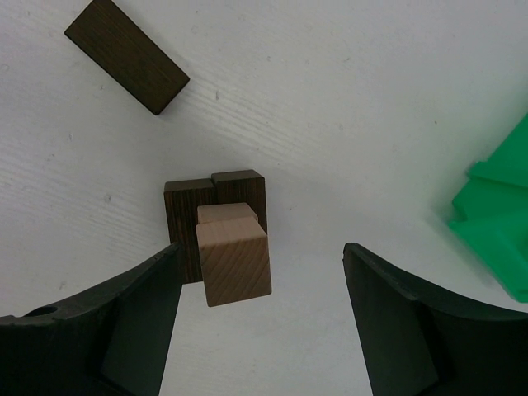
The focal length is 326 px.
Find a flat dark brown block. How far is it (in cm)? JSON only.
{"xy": [126, 55], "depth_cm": 17.2}
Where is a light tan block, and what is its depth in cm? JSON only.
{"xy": [235, 262], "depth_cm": 14.0}
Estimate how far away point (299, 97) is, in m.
0.218
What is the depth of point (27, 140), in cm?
18.3
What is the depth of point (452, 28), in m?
0.235
